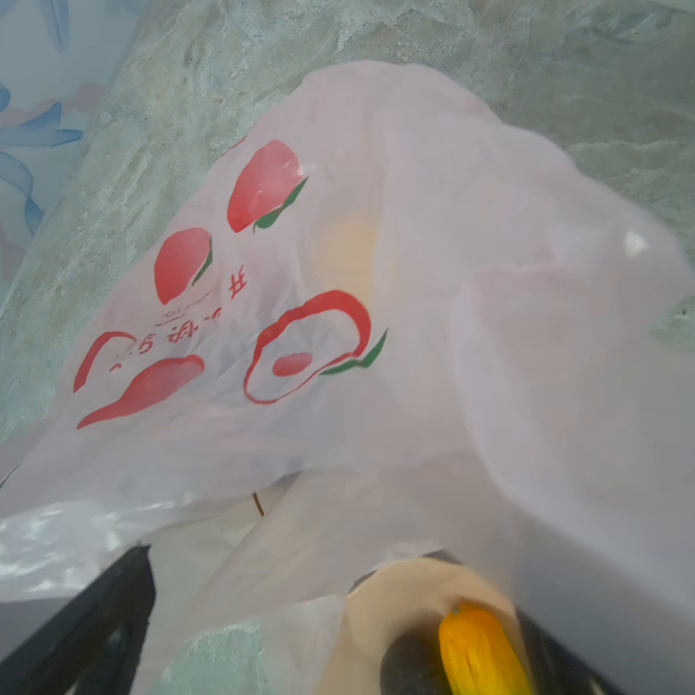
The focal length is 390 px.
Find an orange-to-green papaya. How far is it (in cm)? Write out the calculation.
Location: (481, 662)
Edges: (444, 668), (509, 643)
Size in the image = sqrt((509 - 444)^2 + (668 - 643)^2) = 70 px
Real size ≈ 4.5 cm
Depth = focal length * real size / size in the image = 390 * 4.5 / 70 = 25.1 cm
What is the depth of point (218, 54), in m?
0.417
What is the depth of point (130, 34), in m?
0.478
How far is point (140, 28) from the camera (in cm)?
45.8
